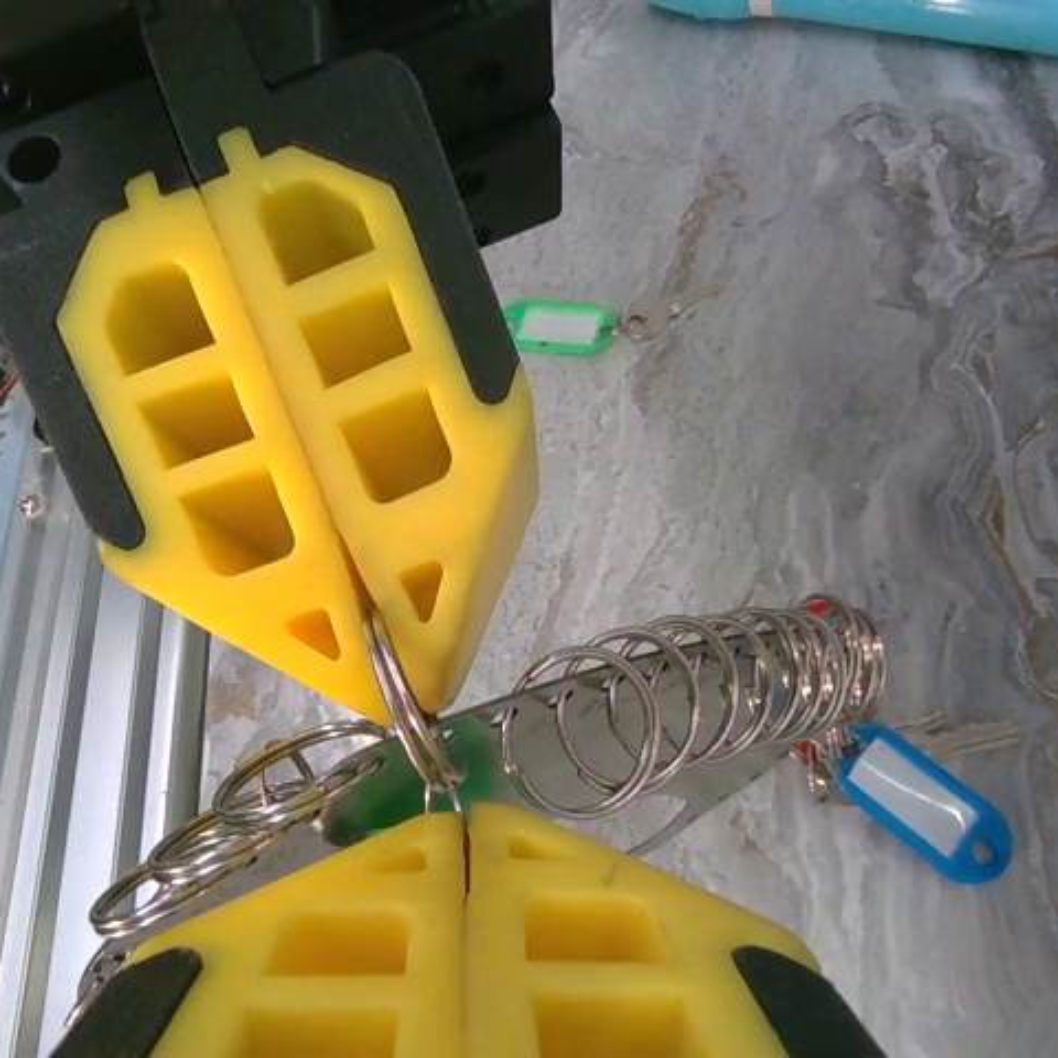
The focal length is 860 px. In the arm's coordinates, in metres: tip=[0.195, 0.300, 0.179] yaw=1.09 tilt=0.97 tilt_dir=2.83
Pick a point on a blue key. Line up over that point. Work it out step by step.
Blue key: at (918, 805)
Where the gripper would land: (612, 946)
Offset right in the image ~ 0.079 m
Offset up in the image ~ 0.026 m
Image right, in the arm's axes = (cos(yaw), sin(yaw)) = (cos(1.09), sin(1.09)) = (0.462, 0.887)
Image up, in the arm's axes = (-sin(yaw), cos(yaw)) = (-0.887, 0.462)
Move = offset right * image right + offset up * image up = 0.079 * (0.462, 0.887) + 0.026 * (-0.887, 0.462) = (0.013, 0.082) m
Goal = tip + move = (0.195, 0.300) + (0.013, 0.082) = (0.208, 0.382) m
Length of the move = sqrt(0.013**2 + 0.082**2) = 0.083 m
Lined up already (within 0.02 m)? 0.083 >= 0.02, so no
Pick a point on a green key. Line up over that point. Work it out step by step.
Green key: at (556, 327)
Where the gripper would land: (612, 946)
Offset right in the image ~ 0.001 m
Offset up in the image ~ 0.212 m
Image right, in the arm's axes = (cos(yaw), sin(yaw)) = (cos(1.09), sin(1.09)) = (0.462, 0.887)
Image up, in the arm's axes = (-sin(yaw), cos(yaw)) = (-0.887, 0.462)
Move = offset right * image right + offset up * image up = 0.001 * (0.462, 0.887) + 0.212 * (-0.887, 0.462) = (-0.188, 0.099) m
Goal = tip + move = (0.195, 0.300) + (-0.188, 0.099) = (0.007, 0.399) m
Length of the move = sqrt((-0.188)**2 + 0.099**2) = 0.212 m
Lined up already (within 0.02 m)? 0.212 >= 0.02, so no
